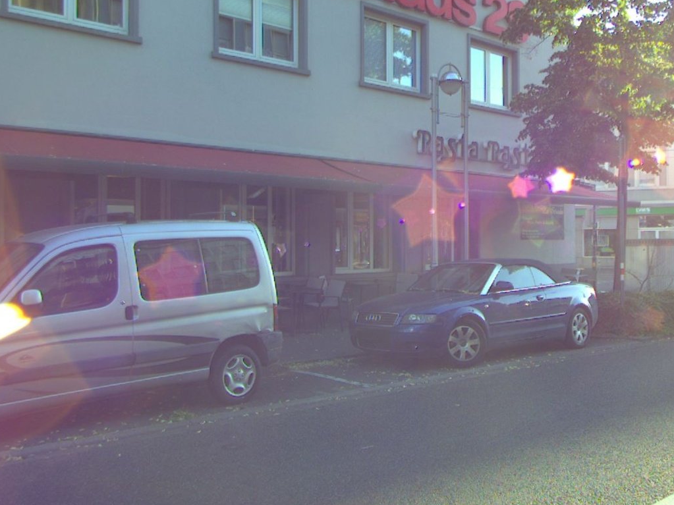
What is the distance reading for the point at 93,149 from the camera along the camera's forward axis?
28.5 feet

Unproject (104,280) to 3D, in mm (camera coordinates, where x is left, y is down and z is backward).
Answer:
(2063, 242, -5744)

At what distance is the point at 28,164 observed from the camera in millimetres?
7639

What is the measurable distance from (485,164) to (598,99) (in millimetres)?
3371

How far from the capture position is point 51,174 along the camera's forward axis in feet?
31.3

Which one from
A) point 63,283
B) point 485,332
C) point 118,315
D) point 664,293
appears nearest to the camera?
point 118,315

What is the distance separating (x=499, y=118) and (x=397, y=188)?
6110 millimetres

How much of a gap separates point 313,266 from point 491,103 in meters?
6.84

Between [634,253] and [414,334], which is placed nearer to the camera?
[414,334]

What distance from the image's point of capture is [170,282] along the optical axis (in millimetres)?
6625

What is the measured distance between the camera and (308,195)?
12505 millimetres

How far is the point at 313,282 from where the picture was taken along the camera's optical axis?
39.1 feet

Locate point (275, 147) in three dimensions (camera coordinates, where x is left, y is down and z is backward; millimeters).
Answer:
(1154, -1862, -11904)

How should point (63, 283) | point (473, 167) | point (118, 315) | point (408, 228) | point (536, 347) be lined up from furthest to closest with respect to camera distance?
1. point (473, 167)
2. point (408, 228)
3. point (536, 347)
4. point (63, 283)
5. point (118, 315)

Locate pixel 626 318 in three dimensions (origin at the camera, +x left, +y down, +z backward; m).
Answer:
(-5.02, 1.10, -11.29)

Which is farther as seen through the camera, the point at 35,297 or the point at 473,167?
the point at 473,167

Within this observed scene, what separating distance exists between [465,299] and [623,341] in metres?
3.47

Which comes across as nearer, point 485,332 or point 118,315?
point 118,315

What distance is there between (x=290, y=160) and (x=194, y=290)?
223 inches

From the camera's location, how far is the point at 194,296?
6103 millimetres

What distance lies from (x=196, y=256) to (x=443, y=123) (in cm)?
998

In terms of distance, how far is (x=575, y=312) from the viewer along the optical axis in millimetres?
10095

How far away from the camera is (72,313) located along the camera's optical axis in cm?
536
